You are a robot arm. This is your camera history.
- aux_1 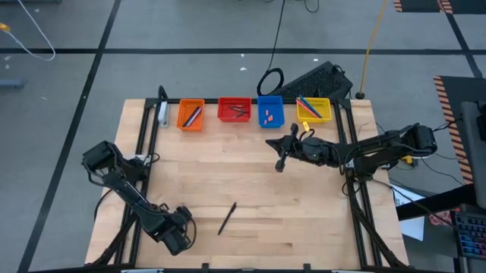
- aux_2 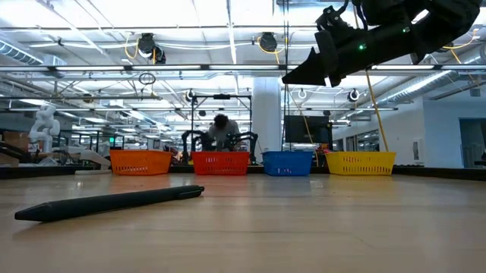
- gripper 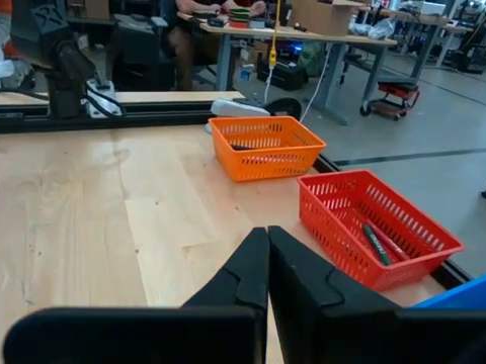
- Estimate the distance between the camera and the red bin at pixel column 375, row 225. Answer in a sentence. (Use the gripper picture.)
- It's roughly 41.8 centimeters from the lens.
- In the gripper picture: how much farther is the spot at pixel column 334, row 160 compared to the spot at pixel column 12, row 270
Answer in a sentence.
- The gap is 217.7 centimeters.
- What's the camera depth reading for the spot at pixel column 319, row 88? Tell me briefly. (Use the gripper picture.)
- 330.2 centimeters or so.
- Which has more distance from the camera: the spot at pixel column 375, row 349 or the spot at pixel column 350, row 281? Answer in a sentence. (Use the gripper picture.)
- The spot at pixel column 350, row 281 is farther.
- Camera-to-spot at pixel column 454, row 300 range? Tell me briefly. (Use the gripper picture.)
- Somewhere near 27.4 centimeters.
